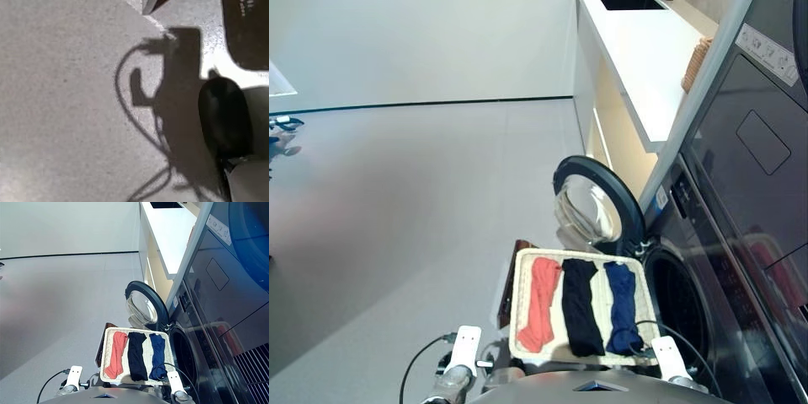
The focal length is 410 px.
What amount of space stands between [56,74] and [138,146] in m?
0.149

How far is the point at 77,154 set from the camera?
0.565 metres

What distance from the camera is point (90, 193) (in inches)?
22.27

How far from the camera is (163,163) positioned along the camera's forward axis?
0.548m

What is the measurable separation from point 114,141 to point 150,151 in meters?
0.050

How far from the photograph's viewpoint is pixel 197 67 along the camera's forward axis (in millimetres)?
540

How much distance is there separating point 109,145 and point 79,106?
6.8 cm

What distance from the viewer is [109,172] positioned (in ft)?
1.839

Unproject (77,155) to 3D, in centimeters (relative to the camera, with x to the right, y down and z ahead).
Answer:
(-8.0, 7.7, 56.6)

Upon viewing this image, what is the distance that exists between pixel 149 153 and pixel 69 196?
0.130 m

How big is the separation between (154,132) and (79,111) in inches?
4.15

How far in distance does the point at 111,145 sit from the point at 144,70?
0.111 meters

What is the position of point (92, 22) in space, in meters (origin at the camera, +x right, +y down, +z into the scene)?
(-0.056, -0.103, 0.553)

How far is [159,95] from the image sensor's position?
546 millimetres

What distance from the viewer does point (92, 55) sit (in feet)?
1.822

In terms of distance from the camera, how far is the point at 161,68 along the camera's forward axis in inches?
21.47

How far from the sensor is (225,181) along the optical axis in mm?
544

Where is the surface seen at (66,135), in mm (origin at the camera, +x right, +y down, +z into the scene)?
(-95, 49, 566)
